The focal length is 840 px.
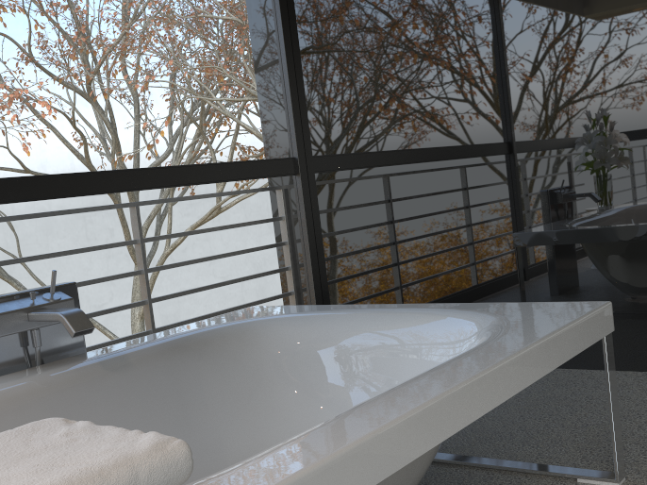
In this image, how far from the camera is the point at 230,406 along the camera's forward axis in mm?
2587

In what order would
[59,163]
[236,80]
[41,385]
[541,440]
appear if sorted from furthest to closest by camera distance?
[236,80], [59,163], [541,440], [41,385]

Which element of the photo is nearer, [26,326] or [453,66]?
[26,326]

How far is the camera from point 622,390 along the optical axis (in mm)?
3235

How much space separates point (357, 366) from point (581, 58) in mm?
1713

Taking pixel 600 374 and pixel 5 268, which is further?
pixel 5 268

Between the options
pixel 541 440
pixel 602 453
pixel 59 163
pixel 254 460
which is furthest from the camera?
pixel 59 163

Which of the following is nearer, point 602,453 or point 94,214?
point 602,453

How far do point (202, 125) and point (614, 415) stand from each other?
1595 cm

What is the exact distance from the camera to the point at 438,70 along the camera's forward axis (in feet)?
12.6

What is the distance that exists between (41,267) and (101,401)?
2.44 metres

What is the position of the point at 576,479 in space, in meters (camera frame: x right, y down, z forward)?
(0.72, 0.67, 2.39)

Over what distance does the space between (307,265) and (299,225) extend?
13.4 ft

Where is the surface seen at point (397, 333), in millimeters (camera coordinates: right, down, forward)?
(224, 276, 2536)

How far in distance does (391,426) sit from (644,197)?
7.71 feet

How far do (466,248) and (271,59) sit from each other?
16.6 feet

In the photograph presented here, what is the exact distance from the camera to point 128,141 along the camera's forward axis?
16.9 feet

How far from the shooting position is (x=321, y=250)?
14.4 ft

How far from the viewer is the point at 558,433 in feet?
9.22

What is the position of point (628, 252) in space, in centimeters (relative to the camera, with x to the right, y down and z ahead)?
(124, 4, 344)

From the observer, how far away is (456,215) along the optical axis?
3.89 m

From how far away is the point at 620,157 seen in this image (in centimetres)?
342

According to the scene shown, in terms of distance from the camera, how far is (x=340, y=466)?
4.21 ft
